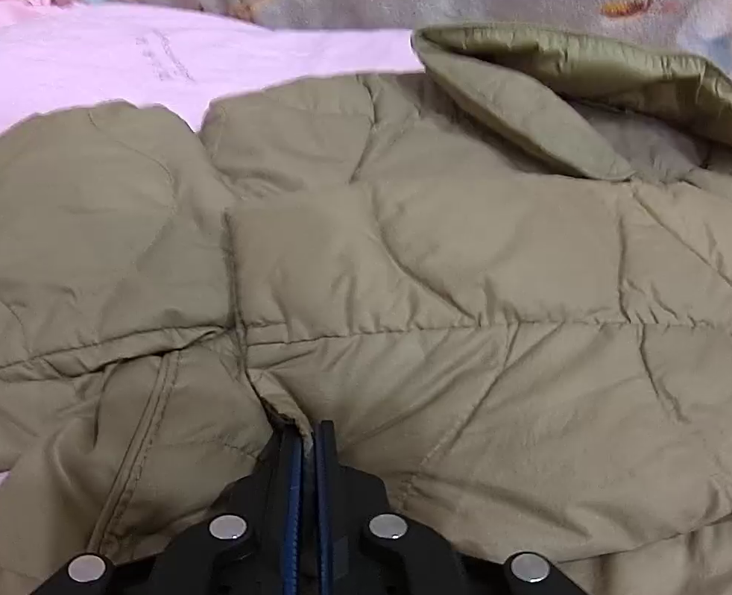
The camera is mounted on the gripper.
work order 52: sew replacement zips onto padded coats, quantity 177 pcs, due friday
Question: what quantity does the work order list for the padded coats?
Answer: 177 pcs

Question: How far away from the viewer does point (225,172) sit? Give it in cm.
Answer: It's 17.7 cm away.

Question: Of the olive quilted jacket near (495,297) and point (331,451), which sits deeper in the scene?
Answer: I'd go with the olive quilted jacket near (495,297).

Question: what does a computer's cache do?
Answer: it keeps frequently used data close by so it can be reached faster.

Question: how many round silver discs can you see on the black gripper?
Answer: there are four round silver discs on the gripper.

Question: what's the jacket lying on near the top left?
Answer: it's lying on a pink cloth.

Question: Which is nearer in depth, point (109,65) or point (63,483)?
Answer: Closer: point (63,483)

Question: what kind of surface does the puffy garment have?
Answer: it's padded and wrinkled, with stitched seam lines running across it.

